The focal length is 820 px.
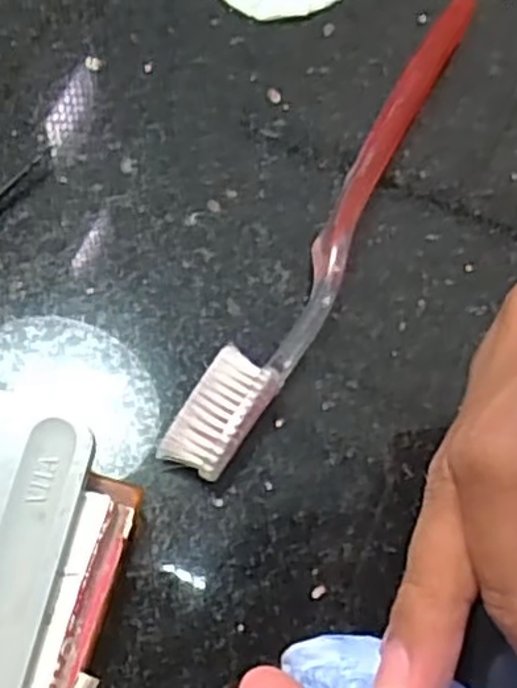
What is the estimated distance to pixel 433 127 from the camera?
11.24 inches

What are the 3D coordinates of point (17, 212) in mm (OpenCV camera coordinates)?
(-74, -40, 253)

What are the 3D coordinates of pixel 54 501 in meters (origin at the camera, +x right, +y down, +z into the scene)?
(-0.049, 0.038, 0.191)

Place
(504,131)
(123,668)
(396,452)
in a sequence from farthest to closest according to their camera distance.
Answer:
(504,131) > (396,452) > (123,668)

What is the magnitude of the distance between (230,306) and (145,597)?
0.295ft

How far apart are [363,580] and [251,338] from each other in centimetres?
7.6

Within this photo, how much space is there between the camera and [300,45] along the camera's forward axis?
11.63 inches

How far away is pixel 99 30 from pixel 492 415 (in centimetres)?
20.1

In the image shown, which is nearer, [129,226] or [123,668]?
[123,668]

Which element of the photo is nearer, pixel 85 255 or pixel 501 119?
pixel 85 255

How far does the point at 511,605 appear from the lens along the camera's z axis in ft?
0.516

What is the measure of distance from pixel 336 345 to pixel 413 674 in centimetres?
10.9

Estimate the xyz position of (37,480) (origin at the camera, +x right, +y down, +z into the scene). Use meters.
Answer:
(-0.053, 0.033, 0.191)

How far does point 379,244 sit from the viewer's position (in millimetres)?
264

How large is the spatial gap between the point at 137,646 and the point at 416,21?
8.95 inches

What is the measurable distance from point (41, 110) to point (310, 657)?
190 millimetres

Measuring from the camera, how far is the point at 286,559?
0.711 ft

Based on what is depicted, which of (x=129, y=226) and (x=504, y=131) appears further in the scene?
(x=504, y=131)

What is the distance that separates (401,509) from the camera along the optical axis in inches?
8.94

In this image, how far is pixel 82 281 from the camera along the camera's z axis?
24.5cm

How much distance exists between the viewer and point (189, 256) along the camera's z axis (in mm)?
254

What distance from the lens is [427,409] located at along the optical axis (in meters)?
0.241

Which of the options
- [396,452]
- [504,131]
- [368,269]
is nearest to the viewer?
[396,452]
